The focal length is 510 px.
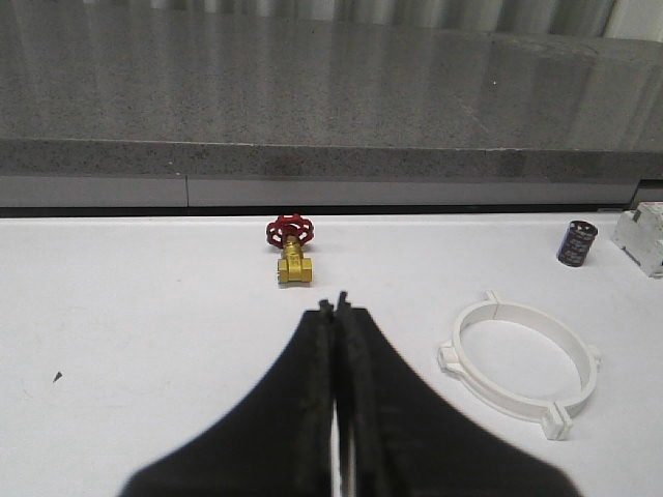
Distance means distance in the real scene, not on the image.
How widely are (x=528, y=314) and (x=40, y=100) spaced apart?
597 millimetres

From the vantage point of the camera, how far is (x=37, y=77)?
67.3 centimetres

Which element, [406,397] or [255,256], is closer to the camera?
[406,397]

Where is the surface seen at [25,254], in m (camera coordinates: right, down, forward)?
(-0.315, 0.029, 0.525)

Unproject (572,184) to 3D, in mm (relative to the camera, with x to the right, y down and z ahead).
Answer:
(315, -53, 671)

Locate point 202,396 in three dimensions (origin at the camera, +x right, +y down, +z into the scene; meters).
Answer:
(-0.102, 0.134, 0.400)

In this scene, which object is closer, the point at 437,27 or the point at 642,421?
the point at 642,421

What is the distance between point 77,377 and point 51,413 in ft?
0.111

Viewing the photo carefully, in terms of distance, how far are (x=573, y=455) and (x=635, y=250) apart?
12.36 inches

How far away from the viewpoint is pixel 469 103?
2.450 ft

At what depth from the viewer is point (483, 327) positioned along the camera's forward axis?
49.2cm

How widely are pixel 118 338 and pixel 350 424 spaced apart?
40.5 centimetres

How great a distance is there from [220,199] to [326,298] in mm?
194

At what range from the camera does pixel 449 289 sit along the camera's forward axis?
536mm

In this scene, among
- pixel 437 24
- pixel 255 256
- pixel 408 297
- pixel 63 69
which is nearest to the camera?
pixel 408 297

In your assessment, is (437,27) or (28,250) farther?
(437,27)

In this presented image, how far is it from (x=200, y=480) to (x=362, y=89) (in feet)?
2.425

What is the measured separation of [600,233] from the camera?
65.3 centimetres

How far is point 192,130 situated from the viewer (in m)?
0.577

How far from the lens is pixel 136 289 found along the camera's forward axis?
49.5 centimetres

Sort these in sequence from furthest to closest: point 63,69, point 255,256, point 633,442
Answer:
1. point 63,69
2. point 255,256
3. point 633,442

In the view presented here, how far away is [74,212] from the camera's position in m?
0.591

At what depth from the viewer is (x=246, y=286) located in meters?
0.513
